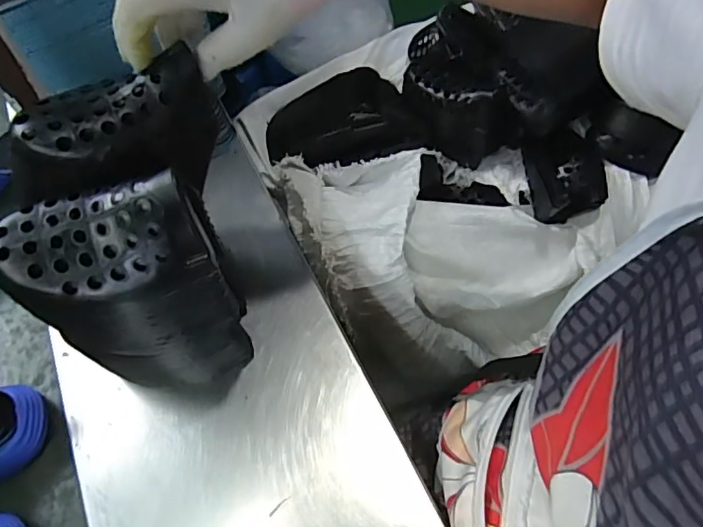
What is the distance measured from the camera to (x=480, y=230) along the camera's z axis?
67.8 centimetres

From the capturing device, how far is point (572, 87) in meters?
0.607

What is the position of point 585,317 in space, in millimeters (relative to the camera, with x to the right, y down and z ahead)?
(115, 27, 263)

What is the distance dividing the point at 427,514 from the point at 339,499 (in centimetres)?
6.6

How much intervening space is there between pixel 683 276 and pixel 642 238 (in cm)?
3.0

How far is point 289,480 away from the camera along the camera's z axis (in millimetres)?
407

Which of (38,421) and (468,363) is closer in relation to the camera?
(38,421)

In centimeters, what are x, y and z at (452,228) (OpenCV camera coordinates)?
(12.9, -4.5, 67.8)

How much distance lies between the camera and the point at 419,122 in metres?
0.657

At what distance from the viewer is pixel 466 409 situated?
0.434m

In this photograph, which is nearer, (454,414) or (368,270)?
(454,414)

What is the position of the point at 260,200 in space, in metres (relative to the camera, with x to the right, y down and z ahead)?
(-0.094, -0.065, 0.551)

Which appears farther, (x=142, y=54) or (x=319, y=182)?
(x=319, y=182)

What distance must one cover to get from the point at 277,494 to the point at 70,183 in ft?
0.862

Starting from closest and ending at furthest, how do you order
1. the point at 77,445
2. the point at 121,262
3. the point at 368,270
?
the point at 121,262 < the point at 77,445 < the point at 368,270

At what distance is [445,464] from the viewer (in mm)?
404

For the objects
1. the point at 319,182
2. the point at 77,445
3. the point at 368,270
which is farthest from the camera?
the point at 319,182

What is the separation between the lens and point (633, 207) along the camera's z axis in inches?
26.01

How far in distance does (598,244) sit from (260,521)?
1.627 ft

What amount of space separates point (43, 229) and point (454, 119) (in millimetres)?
473

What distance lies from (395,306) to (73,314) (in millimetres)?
383

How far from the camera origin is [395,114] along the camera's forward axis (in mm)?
658

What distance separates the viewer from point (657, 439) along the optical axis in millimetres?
181
